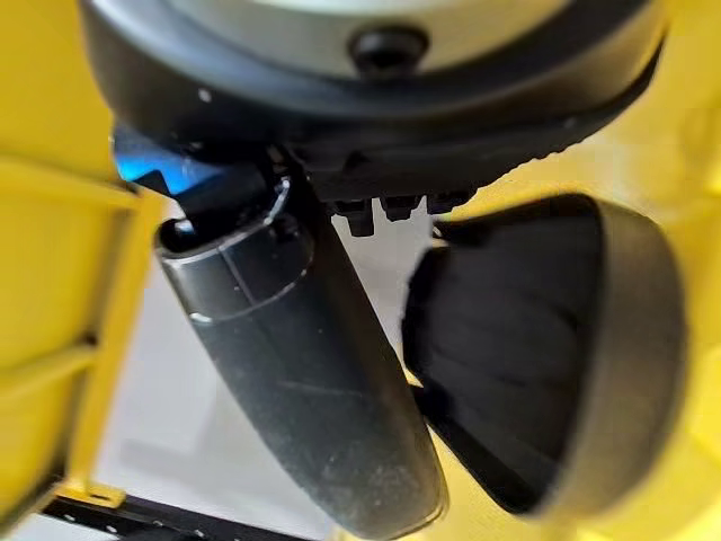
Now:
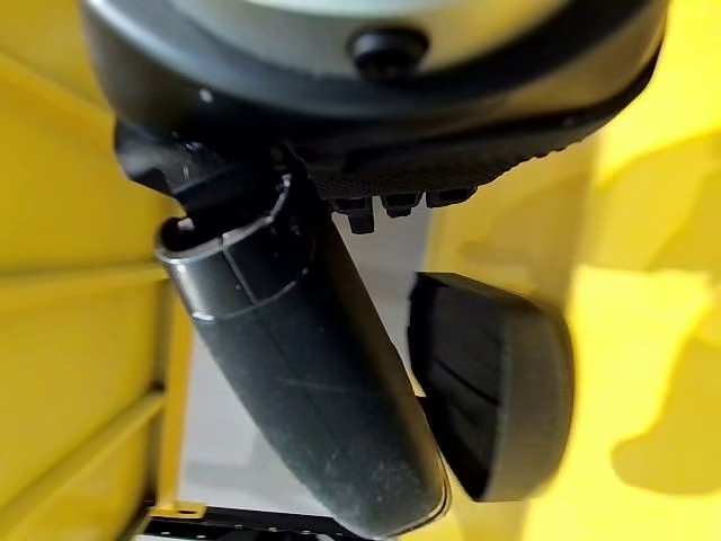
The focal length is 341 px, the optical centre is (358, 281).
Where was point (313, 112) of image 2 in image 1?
on the gripper
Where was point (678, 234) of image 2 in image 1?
out of view
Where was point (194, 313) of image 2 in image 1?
on the gripper
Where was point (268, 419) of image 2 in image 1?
on the gripper
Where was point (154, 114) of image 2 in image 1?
on the gripper
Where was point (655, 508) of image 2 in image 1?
out of view
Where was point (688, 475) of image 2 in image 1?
out of view
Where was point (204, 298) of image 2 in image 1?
on the gripper
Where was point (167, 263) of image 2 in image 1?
on the gripper
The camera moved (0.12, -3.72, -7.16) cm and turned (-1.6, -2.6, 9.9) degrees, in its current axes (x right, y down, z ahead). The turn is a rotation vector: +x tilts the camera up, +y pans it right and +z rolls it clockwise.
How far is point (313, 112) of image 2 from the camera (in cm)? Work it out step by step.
Same point in image 1: it moves with the camera, so can't triangulate
Depth ~ 5.0 cm
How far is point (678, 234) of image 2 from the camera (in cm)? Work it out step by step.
Same point in image 1: out of view, so can't triangulate
Depth ~ 14.5 cm
